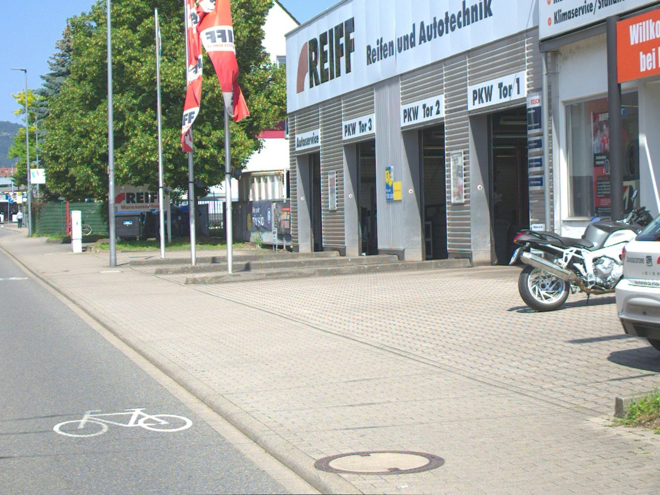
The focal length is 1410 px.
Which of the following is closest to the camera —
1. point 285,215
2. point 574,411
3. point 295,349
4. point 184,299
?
point 574,411

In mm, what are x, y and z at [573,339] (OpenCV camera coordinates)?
(2399, 900, 13952)

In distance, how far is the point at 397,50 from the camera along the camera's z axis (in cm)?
3350

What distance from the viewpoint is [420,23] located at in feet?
105

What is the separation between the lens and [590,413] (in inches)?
384

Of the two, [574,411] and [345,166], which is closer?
[574,411]

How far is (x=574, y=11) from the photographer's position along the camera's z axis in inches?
920

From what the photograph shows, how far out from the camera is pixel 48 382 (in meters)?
13.0

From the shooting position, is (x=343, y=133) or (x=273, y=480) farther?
(x=343, y=133)

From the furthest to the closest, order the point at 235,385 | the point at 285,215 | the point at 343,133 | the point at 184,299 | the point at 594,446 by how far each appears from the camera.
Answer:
the point at 285,215, the point at 343,133, the point at 184,299, the point at 235,385, the point at 594,446

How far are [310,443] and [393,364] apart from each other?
4.17 m

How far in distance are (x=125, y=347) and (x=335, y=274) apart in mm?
12294

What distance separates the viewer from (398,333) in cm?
1567

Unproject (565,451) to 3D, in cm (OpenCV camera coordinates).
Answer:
(140, 120, 841)

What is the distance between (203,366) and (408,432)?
4.49 meters

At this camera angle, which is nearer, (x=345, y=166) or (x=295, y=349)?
(x=295, y=349)

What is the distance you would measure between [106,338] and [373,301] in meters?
4.88

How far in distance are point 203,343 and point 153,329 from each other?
2.08m

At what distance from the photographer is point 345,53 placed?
38.7 meters

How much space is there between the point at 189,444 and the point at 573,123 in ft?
52.6

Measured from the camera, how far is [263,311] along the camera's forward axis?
774 inches

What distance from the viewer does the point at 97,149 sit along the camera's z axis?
162 feet

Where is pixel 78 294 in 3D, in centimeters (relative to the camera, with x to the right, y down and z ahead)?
(-458, 85, 2570)
